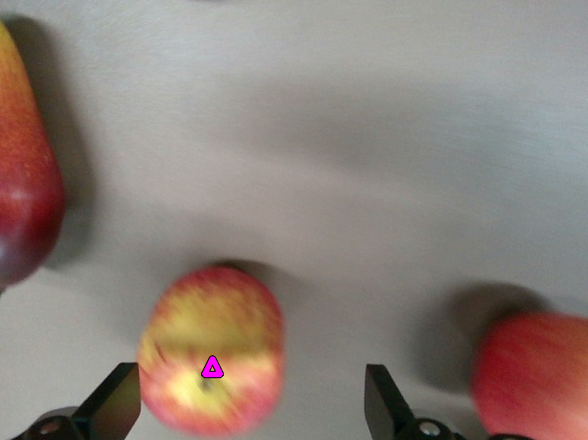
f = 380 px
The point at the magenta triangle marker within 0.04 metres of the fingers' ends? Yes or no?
Yes.
